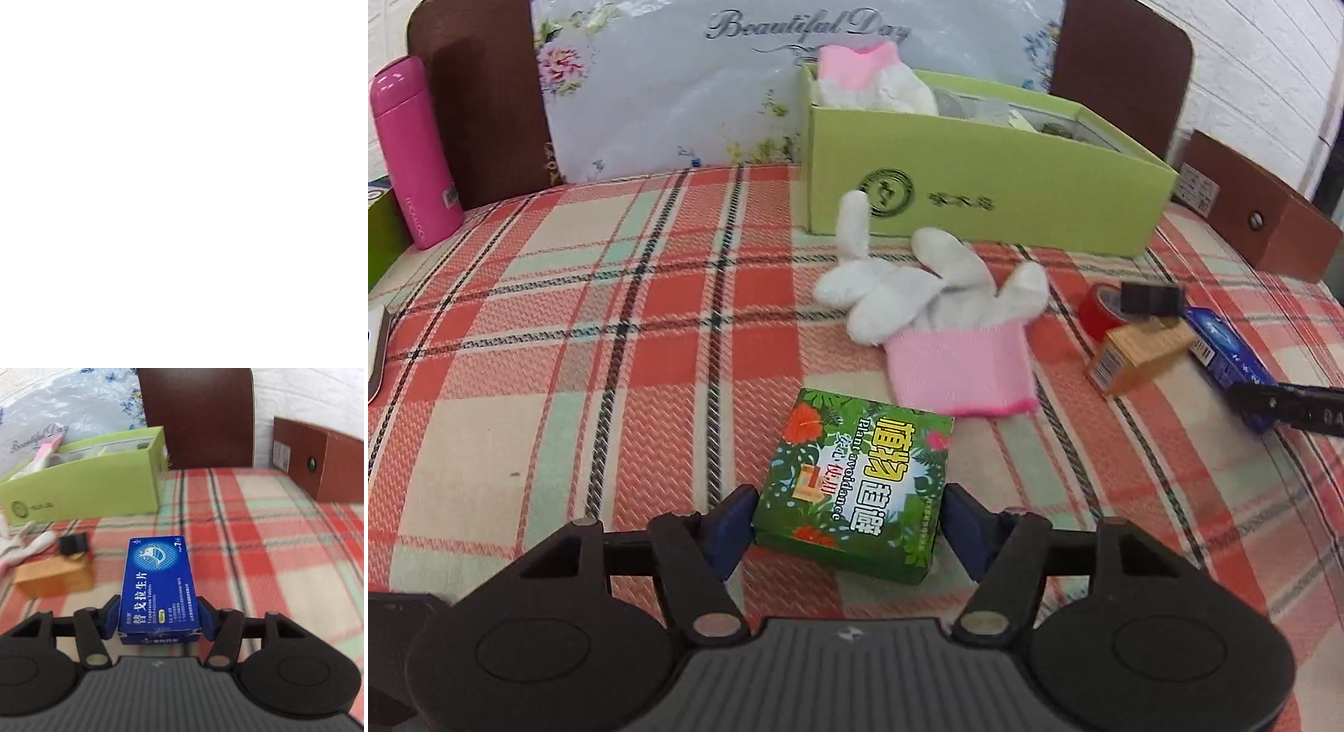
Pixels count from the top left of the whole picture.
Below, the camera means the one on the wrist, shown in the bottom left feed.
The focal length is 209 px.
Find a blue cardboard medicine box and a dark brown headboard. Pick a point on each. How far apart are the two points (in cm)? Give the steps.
Blue cardboard medicine box: at (159, 583), depth ≈ 13.7 cm
Dark brown headboard: at (199, 415), depth ≈ 32.5 cm
Difference in the image plane ≈ 28.3 cm
Depth difference = 32.5 - 13.7 = 18.8 cm
Distance = √(difference in the image plane² + depth difference²) = √(28.3² + 18.8²) = 34.0 cm
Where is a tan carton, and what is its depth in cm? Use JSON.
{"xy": [54, 578], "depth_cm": 17.6}
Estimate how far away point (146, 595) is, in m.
0.130
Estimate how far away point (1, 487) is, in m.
0.258
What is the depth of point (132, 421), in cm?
34.0
